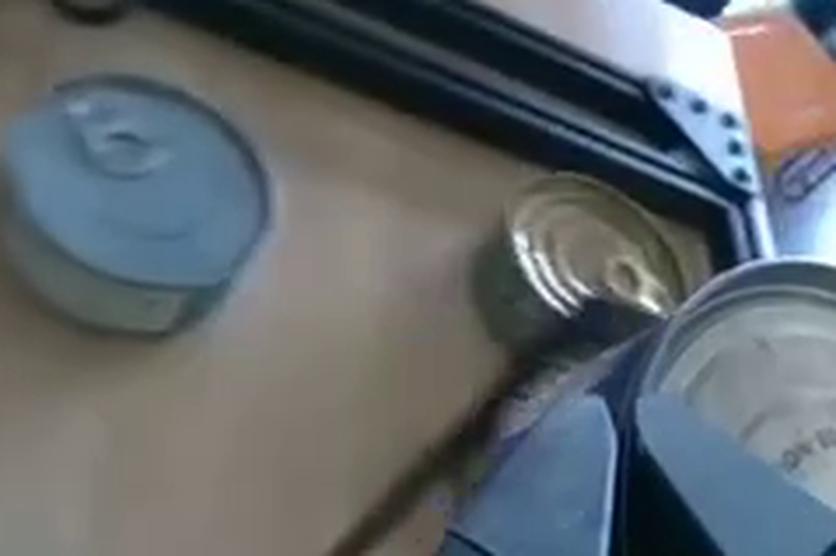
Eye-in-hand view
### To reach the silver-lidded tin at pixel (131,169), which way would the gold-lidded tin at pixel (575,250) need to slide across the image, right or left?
left

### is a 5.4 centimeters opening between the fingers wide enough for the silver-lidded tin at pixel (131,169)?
nope

